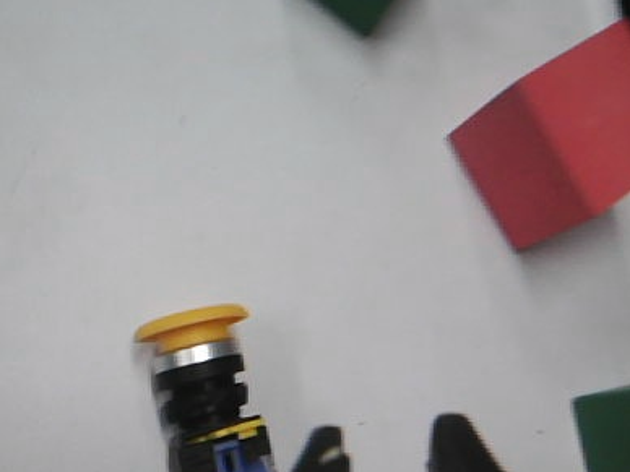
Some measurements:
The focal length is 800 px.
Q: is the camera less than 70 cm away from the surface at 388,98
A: Yes
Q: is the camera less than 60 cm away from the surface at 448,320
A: Yes
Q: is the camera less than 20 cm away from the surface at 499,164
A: No
